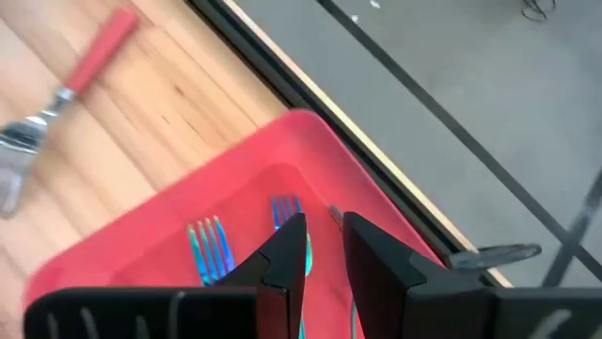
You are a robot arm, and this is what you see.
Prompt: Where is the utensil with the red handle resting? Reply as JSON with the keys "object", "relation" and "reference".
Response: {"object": "utensil with red handle", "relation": "on", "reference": "wooden table"}

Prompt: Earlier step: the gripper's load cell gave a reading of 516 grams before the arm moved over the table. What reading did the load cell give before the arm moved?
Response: The load cell gave a reading of 516 grams.

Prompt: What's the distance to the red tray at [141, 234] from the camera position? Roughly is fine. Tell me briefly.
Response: Approximately 22 cm.

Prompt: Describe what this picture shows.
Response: A dark gripper is over a red tray holding shiny bluish utensils, on a light wooden table where a red-handled metal utensil also lies, with a grey floor beyond the table's edge.

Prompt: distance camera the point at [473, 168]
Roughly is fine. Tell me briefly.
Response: Looks like 137 cm.

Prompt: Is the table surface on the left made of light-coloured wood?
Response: Yes, it is.

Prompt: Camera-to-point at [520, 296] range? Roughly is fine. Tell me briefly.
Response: The camera is 3 cm from the point at [520, 296].

